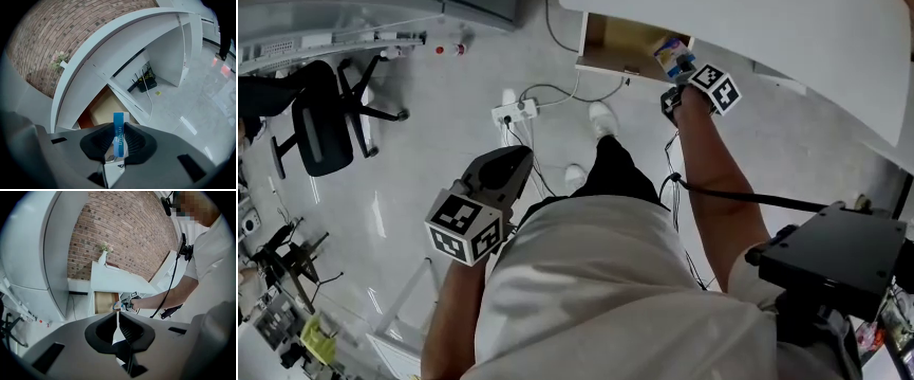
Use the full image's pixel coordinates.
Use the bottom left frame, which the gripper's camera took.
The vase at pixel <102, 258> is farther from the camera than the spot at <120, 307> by 9.3 inches.
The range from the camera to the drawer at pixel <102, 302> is 24.6 inches.
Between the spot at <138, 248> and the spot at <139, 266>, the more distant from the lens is the spot at <139, 266>.
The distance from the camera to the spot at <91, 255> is 30.2 inches.
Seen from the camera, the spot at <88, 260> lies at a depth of 31.5 inches.
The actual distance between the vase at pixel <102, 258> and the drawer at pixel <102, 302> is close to 24.5 inches.
